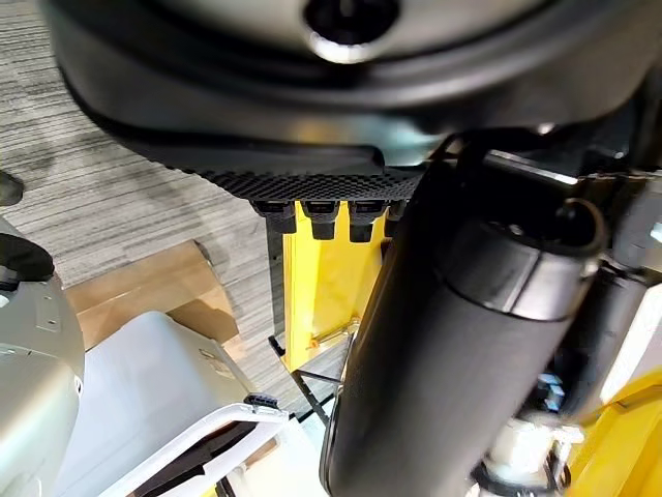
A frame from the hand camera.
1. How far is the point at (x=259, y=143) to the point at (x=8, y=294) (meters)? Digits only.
0.362
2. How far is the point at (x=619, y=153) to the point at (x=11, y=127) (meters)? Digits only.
0.759
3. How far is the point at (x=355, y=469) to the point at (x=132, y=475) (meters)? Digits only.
0.662
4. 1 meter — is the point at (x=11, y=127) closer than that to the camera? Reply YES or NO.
YES
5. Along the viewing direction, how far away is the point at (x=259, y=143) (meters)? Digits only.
0.051
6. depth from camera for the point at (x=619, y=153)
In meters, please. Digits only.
0.091
